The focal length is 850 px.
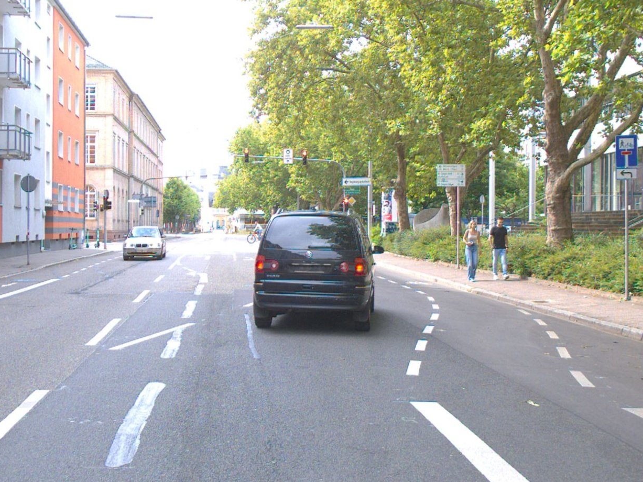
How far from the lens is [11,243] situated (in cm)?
3494

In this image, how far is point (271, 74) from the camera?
4384 cm

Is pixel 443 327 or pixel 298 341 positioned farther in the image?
pixel 443 327

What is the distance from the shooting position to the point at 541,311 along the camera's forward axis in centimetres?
1684

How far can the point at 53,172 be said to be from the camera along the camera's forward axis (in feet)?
141

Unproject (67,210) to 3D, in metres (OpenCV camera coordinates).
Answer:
(-14.23, -1.63, 46.61)

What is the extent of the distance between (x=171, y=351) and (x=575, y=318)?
844 cm

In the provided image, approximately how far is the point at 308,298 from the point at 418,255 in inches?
1018

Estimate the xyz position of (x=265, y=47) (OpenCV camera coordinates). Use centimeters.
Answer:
(-252, -838, 3826)

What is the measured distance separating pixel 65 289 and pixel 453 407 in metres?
15.0

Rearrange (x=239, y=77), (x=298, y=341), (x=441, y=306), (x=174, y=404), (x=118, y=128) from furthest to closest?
(x=118, y=128) > (x=239, y=77) > (x=441, y=306) > (x=298, y=341) > (x=174, y=404)

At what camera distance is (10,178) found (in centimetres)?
3408

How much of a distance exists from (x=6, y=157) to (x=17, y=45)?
6.16 m

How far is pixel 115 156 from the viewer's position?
7148cm

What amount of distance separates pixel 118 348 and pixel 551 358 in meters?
5.34

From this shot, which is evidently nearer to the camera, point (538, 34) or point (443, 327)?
point (443, 327)

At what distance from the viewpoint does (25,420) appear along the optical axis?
662 cm

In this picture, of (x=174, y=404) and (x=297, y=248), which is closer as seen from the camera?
(x=174, y=404)

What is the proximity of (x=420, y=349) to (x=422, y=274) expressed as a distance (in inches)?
681

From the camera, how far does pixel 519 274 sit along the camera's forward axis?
80.3 ft

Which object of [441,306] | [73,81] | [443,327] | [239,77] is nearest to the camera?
[443,327]

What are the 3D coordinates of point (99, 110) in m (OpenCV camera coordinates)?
(-18.36, -10.25, 68.81)

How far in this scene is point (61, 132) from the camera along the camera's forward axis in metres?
44.9
